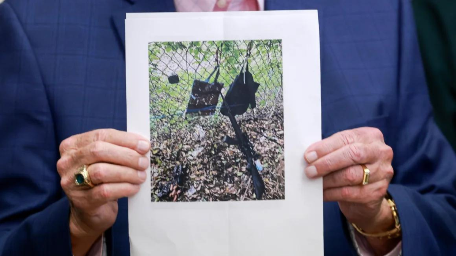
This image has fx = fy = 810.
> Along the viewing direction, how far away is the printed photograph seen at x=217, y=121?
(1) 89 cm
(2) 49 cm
1
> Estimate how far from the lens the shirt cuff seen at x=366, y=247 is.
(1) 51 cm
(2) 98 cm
2
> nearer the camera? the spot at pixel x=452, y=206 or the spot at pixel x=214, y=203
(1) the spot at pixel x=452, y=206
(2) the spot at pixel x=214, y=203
2
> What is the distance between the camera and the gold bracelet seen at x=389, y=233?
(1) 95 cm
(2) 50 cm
1
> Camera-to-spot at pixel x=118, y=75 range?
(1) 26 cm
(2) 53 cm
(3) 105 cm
3
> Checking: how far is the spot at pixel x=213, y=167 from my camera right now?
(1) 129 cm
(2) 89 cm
2
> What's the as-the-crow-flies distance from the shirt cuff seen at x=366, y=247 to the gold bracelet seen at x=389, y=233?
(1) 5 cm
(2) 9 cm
1
